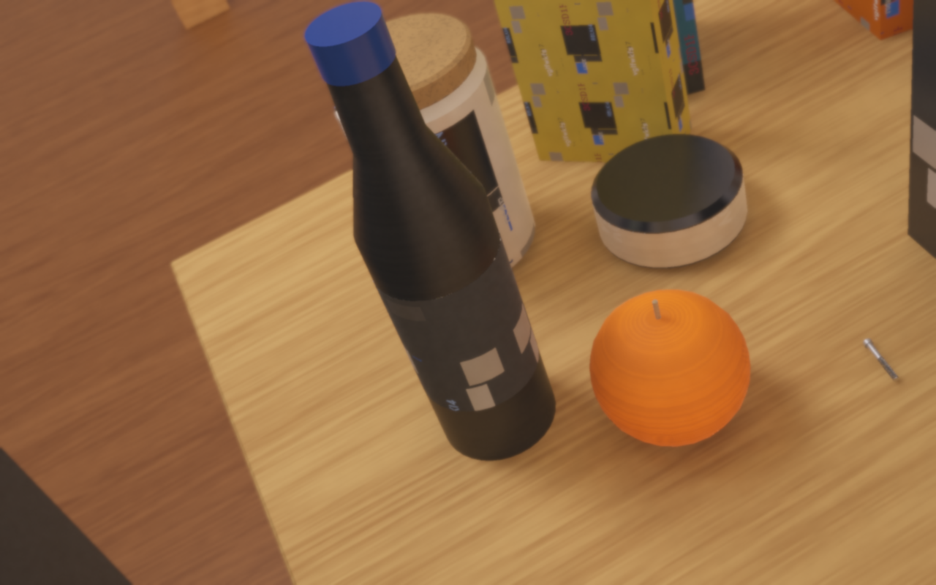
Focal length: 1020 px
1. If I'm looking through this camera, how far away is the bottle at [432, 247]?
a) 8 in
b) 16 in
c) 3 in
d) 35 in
b)
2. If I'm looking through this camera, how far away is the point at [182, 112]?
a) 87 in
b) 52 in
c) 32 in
a)
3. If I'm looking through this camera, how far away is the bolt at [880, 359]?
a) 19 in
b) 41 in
a)
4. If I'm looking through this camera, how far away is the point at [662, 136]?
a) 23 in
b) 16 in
a)
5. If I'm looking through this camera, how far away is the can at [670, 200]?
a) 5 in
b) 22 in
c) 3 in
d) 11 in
b)
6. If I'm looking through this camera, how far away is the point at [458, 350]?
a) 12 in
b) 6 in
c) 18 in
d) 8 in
c)
